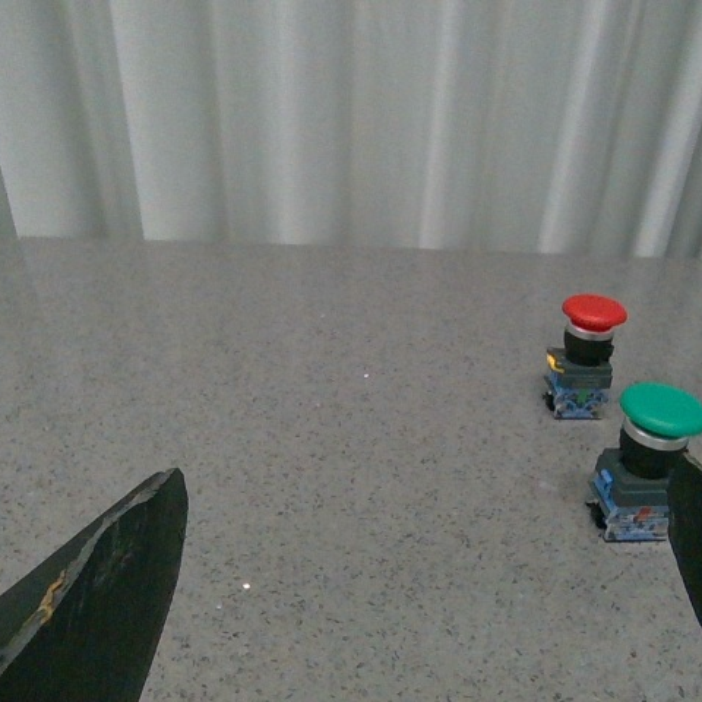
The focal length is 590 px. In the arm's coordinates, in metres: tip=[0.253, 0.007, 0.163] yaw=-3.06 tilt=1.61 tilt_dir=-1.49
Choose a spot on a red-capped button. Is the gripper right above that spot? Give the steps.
Red-capped button: at (584, 356)
Spot straight below the gripper: below the image
Offset right in the image ≈ 0.132 m
Offset up in the image ≈ 0.244 m
Image right, in the arm's axes = (cos(yaw), sin(yaw)) = (cos(-3.06), sin(-3.06)) = (-0.997, -0.082)
Image up, in the arm's axes = (-sin(yaw), cos(yaw)) = (0.082, -0.997)
Move = offset right * image right + offset up * image up = 0.132 * (-0.997, -0.082) + 0.244 * (0.082, -0.997) = (-0.112, -0.254) m
New position = tip + move = (0.253, 0.007) + (-0.112, -0.254) = (0.141, -0.247) m
Length of the move = sqrt((-0.112)^2 + (-0.254)^2) = 0.278 m
Lined up (within 0.02 m)? 0.278 >= 0.02, so no
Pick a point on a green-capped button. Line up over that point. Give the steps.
Green-capped button: at (650, 458)
Spot straight below the gripper: below the image
Offset right in the image ≈ 0.126 m
Offset up in the image ≈ 0.135 m
Image right, in the arm's axes = (cos(yaw), sin(yaw)) = (cos(-3.06), sin(-3.06)) = (-0.997, -0.082)
Image up, in the arm's axes = (-sin(yaw), cos(yaw)) = (0.082, -0.997)
Move = offset right * image right + offset up * image up = 0.126 * (-0.997, -0.082) + 0.135 * (0.082, -0.997) = (-0.115, -0.145) m
New position = tip + move = (0.253, 0.007) + (-0.115, -0.145) = (0.138, -0.138) m
Length of the move = sqrt((-0.115)^2 + (-0.145)^2) = 0.185 m
Lined up before the move (within 0.02 m)? 0.185 >= 0.02, so no
